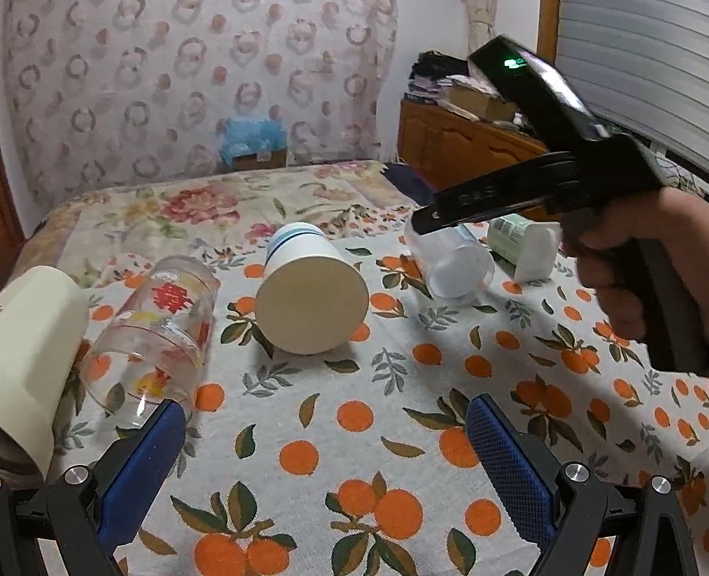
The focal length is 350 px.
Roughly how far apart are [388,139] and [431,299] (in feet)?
7.165

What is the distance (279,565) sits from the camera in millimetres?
120

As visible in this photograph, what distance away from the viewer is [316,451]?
17.3 cm

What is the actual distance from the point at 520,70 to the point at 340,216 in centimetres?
82.0

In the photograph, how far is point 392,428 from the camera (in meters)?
0.189

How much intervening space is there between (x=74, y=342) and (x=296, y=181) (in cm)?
116.8

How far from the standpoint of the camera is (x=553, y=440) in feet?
0.603

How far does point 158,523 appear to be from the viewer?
12.3 cm

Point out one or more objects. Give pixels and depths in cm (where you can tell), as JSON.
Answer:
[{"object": "cream mug", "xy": [3, 363]}, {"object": "printed glass", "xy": [156, 336]}, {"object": "orange-print cloth", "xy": [327, 455], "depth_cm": 17.2}]

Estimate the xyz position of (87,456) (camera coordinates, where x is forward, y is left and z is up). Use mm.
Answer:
(141, 152, -97)

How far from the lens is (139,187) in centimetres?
111.7

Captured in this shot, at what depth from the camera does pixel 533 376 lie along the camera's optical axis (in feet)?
0.747

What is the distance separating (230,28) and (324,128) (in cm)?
85.1

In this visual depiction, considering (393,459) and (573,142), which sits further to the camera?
(393,459)

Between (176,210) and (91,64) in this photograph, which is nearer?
(176,210)

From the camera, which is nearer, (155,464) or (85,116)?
(155,464)

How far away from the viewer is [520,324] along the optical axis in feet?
0.898

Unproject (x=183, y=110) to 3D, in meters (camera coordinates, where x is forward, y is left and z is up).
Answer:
(1.593, 0.926, 1.002)
